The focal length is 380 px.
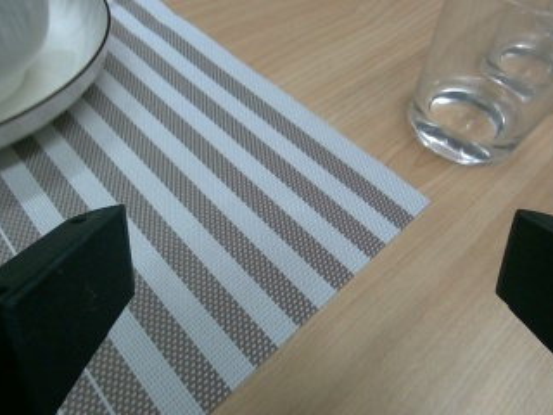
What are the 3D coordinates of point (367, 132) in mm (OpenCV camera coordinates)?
(52, -43, 215)

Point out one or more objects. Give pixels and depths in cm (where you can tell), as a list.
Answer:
- striped placemat (199, 199): 18.2 cm
- glasses (493, 78)

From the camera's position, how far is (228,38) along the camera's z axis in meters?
0.261

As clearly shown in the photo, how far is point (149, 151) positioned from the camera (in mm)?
198

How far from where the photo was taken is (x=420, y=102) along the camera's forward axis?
20.3cm

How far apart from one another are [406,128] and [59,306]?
202mm

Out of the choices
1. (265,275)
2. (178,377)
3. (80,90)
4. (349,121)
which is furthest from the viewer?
(349,121)

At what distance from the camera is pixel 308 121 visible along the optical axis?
0.713 feet

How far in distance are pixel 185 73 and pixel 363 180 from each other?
0.431 feet

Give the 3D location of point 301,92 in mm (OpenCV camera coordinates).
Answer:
(16, -71, 232)

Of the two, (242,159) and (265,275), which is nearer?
(265,275)

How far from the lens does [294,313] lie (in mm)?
152

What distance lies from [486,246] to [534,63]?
0.082m

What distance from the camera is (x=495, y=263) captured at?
0.560 feet

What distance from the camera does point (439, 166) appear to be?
0.666 ft

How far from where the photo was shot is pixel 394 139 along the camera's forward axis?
21.3 centimetres

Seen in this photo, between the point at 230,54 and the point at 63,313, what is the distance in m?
0.222

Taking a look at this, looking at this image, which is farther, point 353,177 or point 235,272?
point 353,177
